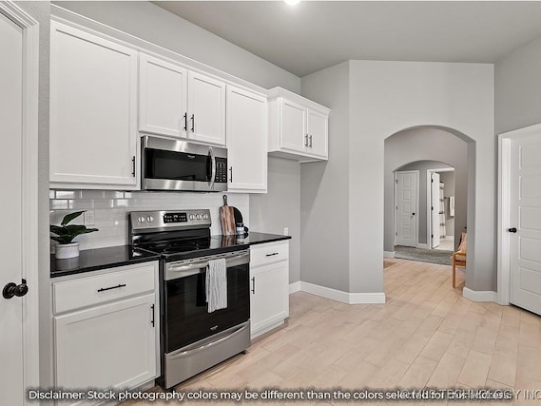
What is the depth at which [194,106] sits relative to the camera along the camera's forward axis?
2.54 meters

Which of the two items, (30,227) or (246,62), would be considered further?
(246,62)

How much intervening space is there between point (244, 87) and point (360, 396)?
8.92 ft

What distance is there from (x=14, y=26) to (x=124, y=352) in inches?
71.5

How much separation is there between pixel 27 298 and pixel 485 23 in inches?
168

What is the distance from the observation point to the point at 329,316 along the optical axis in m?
3.38

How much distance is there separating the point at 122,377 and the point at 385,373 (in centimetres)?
182

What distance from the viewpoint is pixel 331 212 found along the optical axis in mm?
3990

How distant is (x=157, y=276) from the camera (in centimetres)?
202

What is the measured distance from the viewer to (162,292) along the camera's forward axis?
2.02 meters

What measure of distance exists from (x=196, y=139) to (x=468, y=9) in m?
2.73

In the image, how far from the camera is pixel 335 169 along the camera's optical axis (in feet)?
13.0

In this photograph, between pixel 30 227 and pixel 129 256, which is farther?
pixel 129 256

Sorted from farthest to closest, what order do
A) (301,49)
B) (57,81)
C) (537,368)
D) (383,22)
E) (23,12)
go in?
(301,49)
(383,22)
(537,368)
(57,81)
(23,12)

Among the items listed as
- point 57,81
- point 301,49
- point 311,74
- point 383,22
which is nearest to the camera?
point 57,81

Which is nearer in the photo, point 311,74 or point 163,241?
point 163,241

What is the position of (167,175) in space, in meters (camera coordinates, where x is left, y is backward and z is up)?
(0.80, -2.38, 0.22)

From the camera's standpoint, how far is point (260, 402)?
6.39 feet

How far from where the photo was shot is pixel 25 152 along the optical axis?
1433 millimetres

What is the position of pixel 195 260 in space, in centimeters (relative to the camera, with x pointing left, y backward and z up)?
(53, -216, -40)

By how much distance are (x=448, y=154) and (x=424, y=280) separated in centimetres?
298

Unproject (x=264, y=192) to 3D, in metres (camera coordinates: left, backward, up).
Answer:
(0.06, -3.23, 0.11)

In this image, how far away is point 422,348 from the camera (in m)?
2.64
